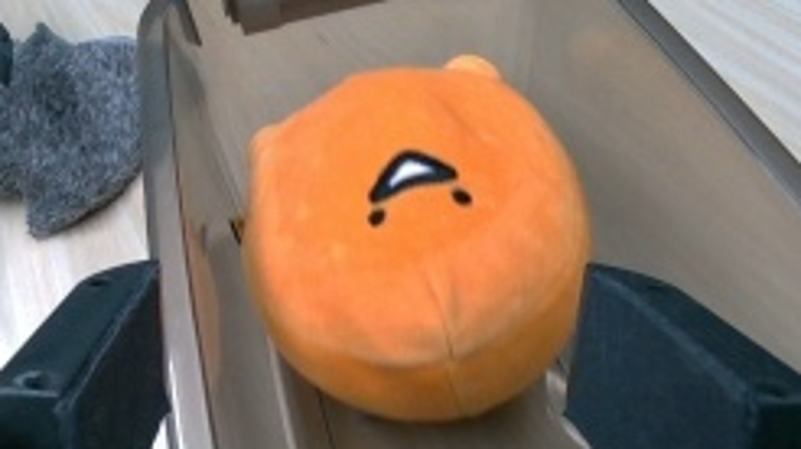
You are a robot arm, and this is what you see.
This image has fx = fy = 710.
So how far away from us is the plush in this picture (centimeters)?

20.7 centimetres

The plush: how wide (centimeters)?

11.4 centimetres

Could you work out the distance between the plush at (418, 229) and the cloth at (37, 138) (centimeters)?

25.0 centimetres

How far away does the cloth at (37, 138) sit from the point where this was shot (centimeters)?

37.8 centimetres

